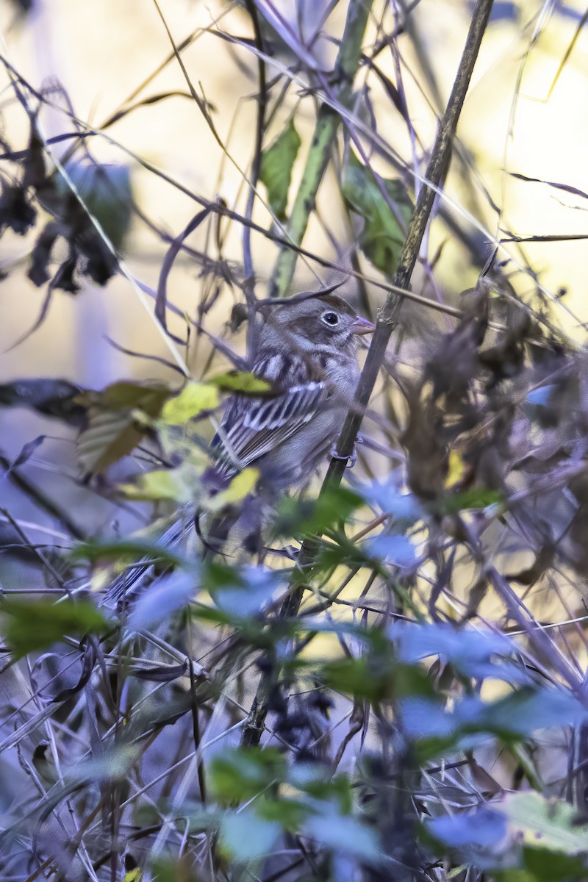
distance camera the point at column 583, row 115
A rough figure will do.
About 21 inches.

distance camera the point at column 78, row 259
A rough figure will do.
About 17 inches.

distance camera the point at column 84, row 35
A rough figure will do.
About 24 inches.

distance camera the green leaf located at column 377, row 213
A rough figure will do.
About 18 inches.

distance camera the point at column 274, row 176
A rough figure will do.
About 18 inches.

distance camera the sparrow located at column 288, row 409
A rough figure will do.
About 20 inches.

